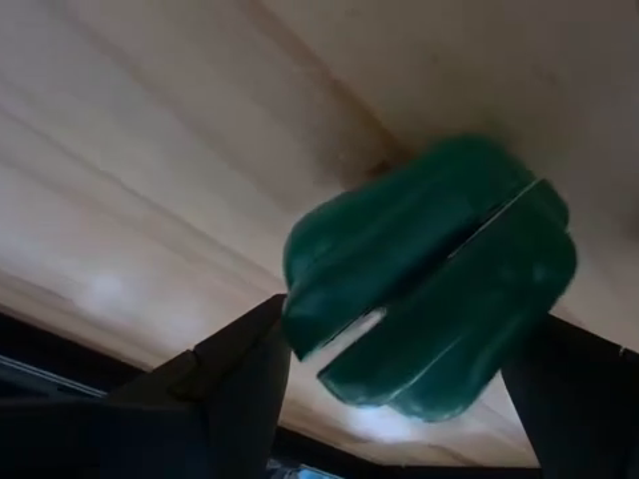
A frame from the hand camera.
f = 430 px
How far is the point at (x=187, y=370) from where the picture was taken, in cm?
6.8 cm
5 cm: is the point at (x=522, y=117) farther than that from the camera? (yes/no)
Yes
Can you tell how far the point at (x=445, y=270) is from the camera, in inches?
2.7 in
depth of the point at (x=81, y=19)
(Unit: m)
0.085 m
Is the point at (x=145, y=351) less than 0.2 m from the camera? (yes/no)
No
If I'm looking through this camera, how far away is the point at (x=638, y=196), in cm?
8.2 cm
